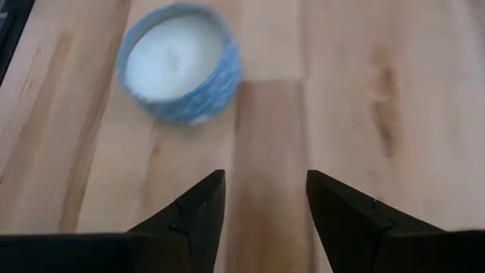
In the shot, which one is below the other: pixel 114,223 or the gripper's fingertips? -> pixel 114,223
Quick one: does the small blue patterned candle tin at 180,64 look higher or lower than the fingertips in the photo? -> higher
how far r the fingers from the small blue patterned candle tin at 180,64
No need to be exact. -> 3 inches
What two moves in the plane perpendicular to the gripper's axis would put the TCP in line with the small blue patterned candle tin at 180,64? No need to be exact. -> 2 inches left / 2 inches up
